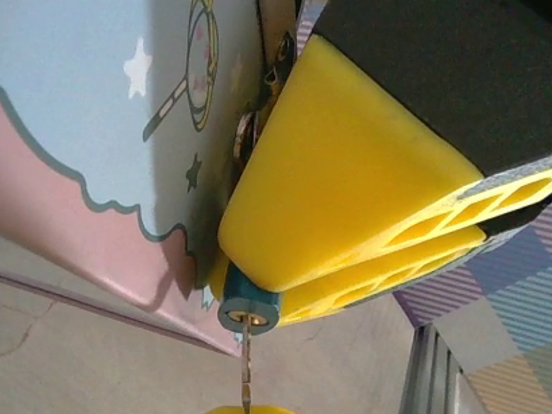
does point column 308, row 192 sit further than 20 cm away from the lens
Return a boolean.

False

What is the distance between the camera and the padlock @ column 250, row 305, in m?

Roughly 0.090 m.

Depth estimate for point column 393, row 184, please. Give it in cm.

Roughly 7.9 cm.

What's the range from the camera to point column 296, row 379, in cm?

Roughly 36.3 cm.

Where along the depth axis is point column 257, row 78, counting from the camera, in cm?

Roughly 10.2 cm.

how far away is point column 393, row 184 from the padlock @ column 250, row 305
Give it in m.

Roughly 0.032 m.

